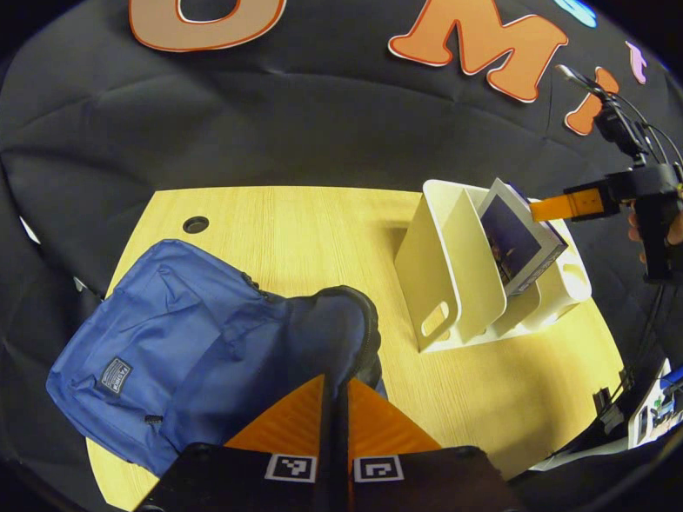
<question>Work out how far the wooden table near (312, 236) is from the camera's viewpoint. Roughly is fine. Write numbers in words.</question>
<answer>fifty-eight centimetres</answer>
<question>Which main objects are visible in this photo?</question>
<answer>The photo shows a blue backpack, a wooden table, a cream desktop organiser holding a book, grippers with orange fingers, and large letters on a dark backdrop.</answer>
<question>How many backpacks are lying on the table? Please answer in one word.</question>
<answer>One</answer>
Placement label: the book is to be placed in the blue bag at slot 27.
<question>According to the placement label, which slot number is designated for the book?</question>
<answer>The book is designated for slot 27.</answer>
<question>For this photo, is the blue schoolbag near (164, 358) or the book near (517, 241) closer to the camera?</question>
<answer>the blue schoolbag</answer>
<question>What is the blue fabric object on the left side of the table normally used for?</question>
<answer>It is normally used for carrying belongings such as books and school supplies.</answer>
